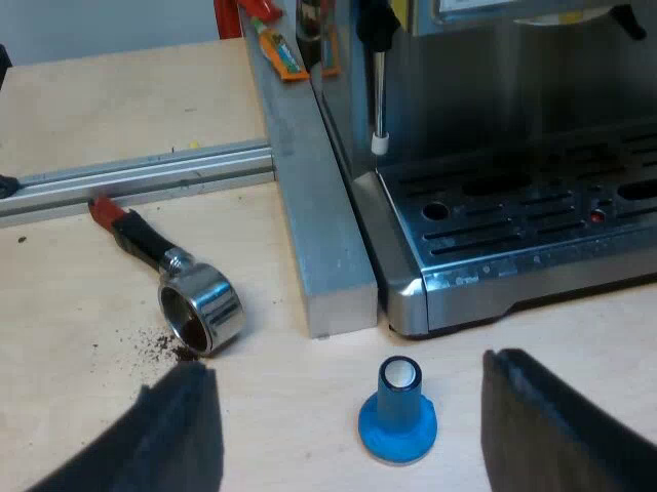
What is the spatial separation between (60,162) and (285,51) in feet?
0.82

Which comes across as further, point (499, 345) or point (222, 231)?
point (222, 231)

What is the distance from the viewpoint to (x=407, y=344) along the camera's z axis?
1.499 ft

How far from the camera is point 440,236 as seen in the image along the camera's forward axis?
450 millimetres

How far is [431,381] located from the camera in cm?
43.5

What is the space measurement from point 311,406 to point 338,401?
19 millimetres

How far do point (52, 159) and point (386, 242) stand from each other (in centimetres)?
37.5

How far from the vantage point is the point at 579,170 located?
49.3 cm

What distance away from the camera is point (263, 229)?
21.54 inches

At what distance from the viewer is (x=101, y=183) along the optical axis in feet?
1.82

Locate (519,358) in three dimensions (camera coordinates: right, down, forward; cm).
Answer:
(3.3, 1.7, 11.1)

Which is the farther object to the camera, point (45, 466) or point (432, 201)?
point (432, 201)

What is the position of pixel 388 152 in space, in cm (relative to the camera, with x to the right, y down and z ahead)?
(4.1, -8.7, 49.4)

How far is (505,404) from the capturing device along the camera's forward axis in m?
0.11

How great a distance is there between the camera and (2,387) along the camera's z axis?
449mm

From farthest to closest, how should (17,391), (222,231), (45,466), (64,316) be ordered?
(222,231), (64,316), (17,391), (45,466)

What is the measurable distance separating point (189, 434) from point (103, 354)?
1.314ft

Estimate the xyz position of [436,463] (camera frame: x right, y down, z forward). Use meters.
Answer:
(0.063, 0.128, 0.394)

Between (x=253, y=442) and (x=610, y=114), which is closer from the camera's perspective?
(x=253, y=442)

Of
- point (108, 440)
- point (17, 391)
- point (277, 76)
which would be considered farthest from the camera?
point (277, 76)

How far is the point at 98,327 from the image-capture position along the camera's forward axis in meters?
0.48

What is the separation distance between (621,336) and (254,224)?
0.31m

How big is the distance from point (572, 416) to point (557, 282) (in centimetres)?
37.8
